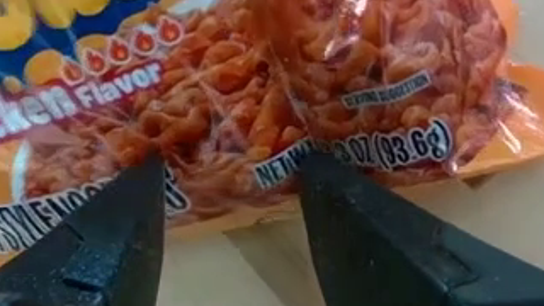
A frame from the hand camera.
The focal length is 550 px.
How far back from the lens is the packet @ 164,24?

About 9.3 centimeters.

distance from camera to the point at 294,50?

About 9.7 centimeters.

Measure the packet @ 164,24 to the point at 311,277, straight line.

About 5.9 centimeters.

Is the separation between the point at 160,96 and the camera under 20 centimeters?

Yes.

